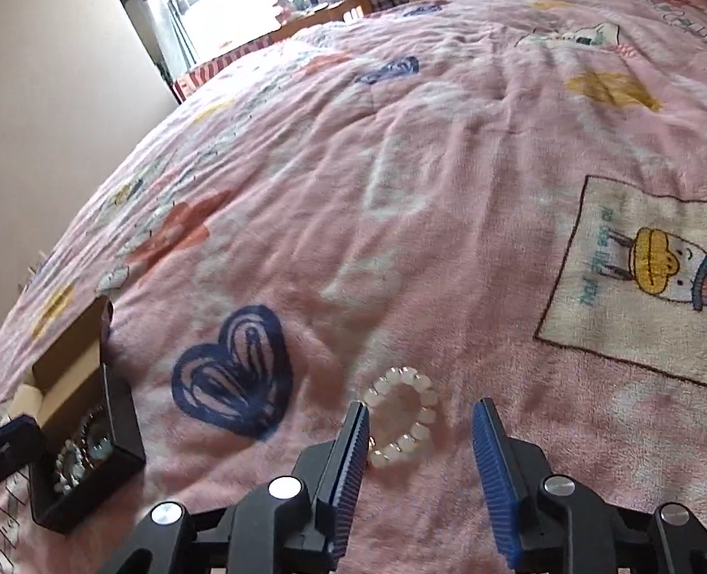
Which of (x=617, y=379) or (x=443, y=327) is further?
(x=443, y=327)

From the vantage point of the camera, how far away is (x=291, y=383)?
0.275 m

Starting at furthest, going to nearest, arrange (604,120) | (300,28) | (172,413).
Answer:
(300,28) > (604,120) > (172,413)

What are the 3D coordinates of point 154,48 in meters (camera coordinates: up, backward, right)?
(1.805, -2.344, -1.580)

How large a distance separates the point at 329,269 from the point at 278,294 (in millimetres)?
47

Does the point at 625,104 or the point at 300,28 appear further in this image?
the point at 300,28

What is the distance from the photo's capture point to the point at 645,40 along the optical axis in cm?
44.3

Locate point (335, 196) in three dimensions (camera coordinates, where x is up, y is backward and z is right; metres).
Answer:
(0.092, -0.397, -0.020)

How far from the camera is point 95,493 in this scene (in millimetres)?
260

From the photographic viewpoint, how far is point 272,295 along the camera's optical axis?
32.7 cm

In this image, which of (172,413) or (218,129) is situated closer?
(172,413)

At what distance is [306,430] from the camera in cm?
25.0

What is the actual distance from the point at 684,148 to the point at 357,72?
0.576m

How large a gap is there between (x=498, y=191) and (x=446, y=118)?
167 millimetres

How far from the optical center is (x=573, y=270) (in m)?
0.235

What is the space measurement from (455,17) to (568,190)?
786 mm

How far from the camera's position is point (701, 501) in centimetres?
11.6

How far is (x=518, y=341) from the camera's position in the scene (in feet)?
0.718

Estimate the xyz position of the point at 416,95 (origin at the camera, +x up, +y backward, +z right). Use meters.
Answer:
(0.275, -0.516, 0.081)

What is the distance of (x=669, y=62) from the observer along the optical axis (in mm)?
383

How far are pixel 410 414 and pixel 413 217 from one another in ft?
0.547

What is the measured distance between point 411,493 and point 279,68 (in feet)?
3.316

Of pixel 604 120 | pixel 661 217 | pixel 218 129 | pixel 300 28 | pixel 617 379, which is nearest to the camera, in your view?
pixel 617 379
